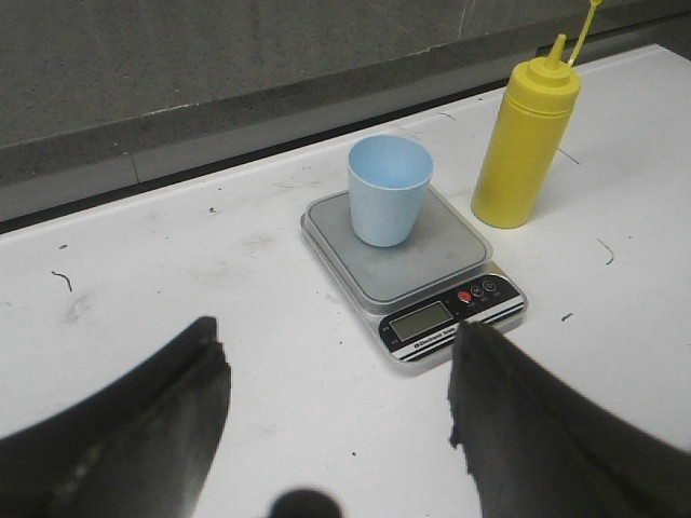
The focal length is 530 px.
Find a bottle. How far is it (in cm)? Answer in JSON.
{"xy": [543, 86], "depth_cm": 44.9}
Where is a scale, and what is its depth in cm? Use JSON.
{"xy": [414, 288], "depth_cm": 46.4}
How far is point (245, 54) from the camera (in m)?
0.60
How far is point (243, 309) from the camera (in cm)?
48.4
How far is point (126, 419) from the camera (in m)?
0.07
